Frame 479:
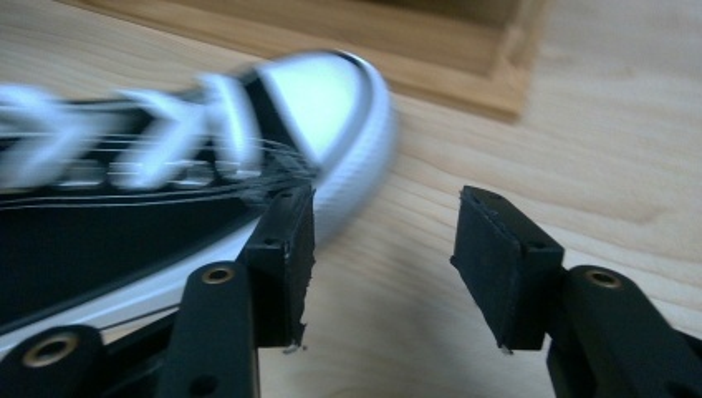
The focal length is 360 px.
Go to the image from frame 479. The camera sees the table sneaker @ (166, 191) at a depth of 5 inches.
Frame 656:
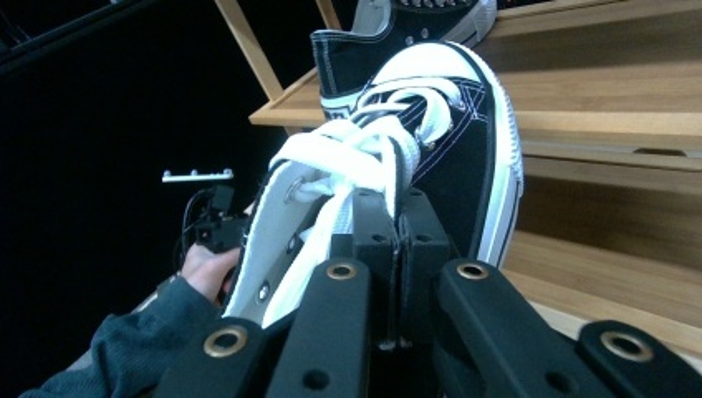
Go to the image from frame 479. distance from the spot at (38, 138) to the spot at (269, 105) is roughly 3 inches
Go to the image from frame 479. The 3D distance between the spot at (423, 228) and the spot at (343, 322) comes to 2 inches.
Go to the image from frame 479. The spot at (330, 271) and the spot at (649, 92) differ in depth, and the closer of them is the spot at (330, 271).
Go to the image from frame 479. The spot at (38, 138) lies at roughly 5 inches from the camera.
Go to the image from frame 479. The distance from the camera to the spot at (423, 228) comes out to 6 inches.
